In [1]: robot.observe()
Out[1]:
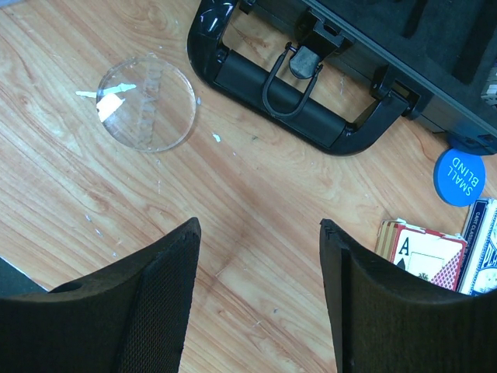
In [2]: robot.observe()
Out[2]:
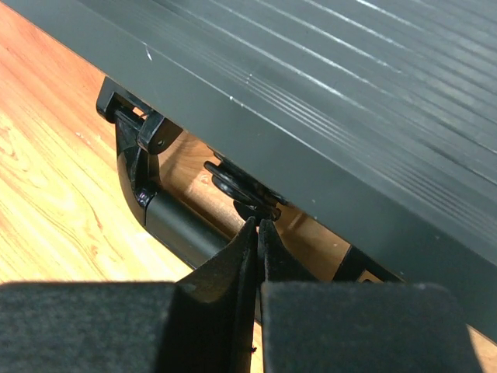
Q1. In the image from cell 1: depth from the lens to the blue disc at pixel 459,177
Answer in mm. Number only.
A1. 261

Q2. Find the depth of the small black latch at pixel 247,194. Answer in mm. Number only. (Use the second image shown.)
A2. 120

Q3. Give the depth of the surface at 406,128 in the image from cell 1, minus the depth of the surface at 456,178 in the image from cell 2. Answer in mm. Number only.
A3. 197

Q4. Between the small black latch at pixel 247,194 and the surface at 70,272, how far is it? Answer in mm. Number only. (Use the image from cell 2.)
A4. 136

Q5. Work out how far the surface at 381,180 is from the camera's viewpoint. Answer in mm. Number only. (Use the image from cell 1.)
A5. 252

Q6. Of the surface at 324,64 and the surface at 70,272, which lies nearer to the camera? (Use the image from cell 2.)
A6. surface at 324,64

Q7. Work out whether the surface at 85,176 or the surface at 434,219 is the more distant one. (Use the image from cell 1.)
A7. surface at 434,219

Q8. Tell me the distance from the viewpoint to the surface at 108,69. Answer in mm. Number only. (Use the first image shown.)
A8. 209

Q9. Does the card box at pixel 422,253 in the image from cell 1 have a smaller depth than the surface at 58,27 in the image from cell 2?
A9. no

